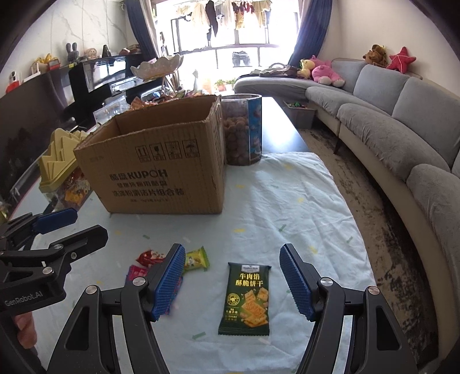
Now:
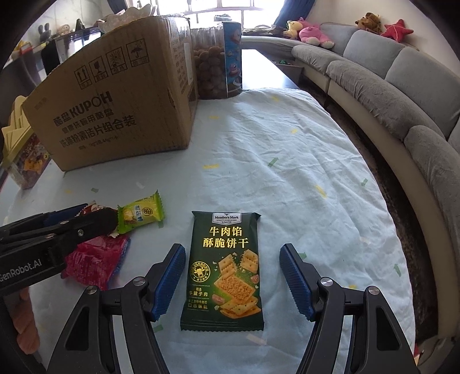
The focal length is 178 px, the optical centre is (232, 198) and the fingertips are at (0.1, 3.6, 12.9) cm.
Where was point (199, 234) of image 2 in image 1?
[233, 277]
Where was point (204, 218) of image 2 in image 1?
[236, 268]
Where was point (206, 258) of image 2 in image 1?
[237, 291]
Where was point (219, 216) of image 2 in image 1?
[245, 267]
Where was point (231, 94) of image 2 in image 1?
[253, 162]
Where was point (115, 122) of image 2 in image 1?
[167, 191]
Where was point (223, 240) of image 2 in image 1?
[248, 281]
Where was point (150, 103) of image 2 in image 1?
[198, 183]
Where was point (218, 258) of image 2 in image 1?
[244, 292]
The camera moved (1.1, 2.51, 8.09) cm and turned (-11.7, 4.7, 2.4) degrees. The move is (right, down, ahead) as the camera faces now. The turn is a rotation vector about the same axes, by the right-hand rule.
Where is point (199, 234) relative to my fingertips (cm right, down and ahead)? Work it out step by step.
Same point in image 1: (233, 277)
Lens distortion: too large to triangulate
Depth ≈ 12.0 cm
Right of the camera = (x − centre x) × depth / focal length = (199 − 232) × 12.0 / 178 = -2.2 cm
Down from the camera = (y − centre y) × depth / focal length = (234 − 198) × 12.0 / 178 = 2.4 cm
Offset = (right, down, depth) − fingertips = (-2.2, 2.4, 12.0) − (0.1, 3.6, 12.9) = (-2.3, -1.2, -0.9) cm
Would the fingertips close on that exact spot? maybe
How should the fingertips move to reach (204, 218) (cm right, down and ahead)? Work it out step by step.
Same point in image 1: (236, 268)
Lens distortion: small
Without the rotation = (236, 268) rotated by (11.7, -4.7, -2.4) degrees = (224, 229)
Parallax in x = 224 − 204 = 20 px
Pixels from centre = 224 − 232 = -8 px
Depth = (focal length × move right − pixels from centre × move ahead) / parallax = (178 × 1.1 − (-8) × 8.09) / 20 = (195.8 − (-64.72)) / 20 = 260.52 / 20 = 13.0 cm
Right of the camera = (x − centre x) × depth / focal length = (204 − 232) × 13.0 / 178 = -2.0 cm
Down from the camera = (y − centre y) × depth / focal length = (218 − 198) × 13.0 / 178 = 1.5 cm
Offset = (right, down, depth) − fingertips = (-2.0, 1.5, 13.0) − (0.1, 3.6, 12.9) = (-2.1, -2.1, 0.1) cm
Would the fingertips close on that exact spot? no
